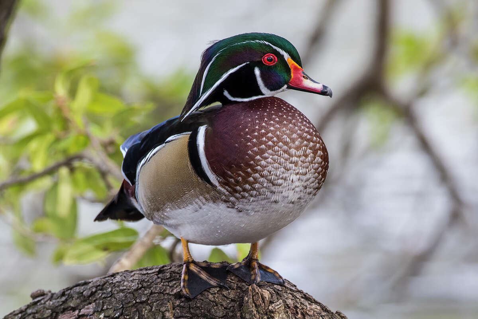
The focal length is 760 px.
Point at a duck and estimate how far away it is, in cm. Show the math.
Pixel: (228, 158)
Opposite edges: (181, 287), (286, 40)
Apparent size = √((286 − 181)² + (287 − 40)²) = 268 px
Actual size ≈ 24.5 cm
Depth = focal length × actual size / apparent size = 760 × 24.5 / 268 = 69.5 cm
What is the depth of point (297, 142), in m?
0.691
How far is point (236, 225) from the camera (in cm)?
68.5
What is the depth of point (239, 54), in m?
0.691
